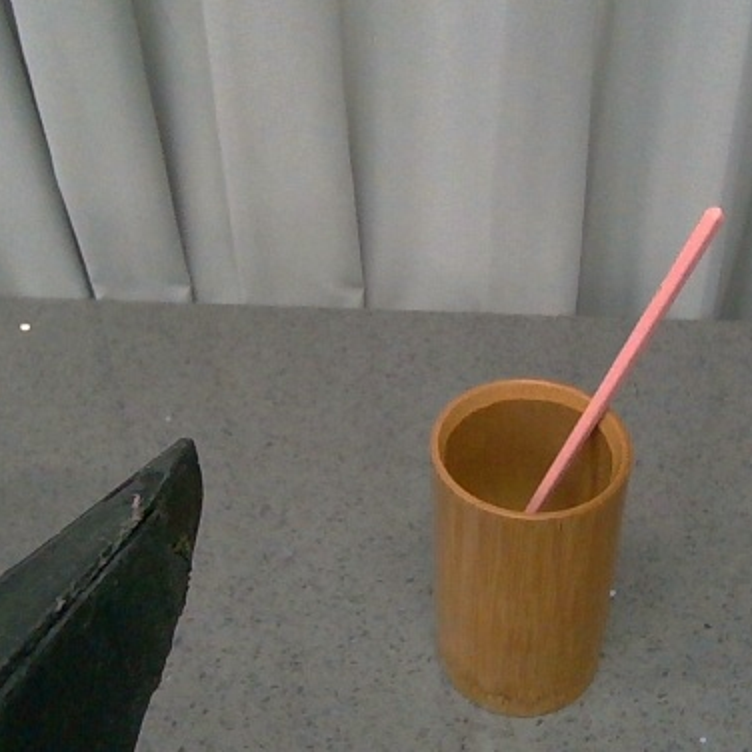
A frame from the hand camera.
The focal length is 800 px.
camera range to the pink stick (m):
0.312
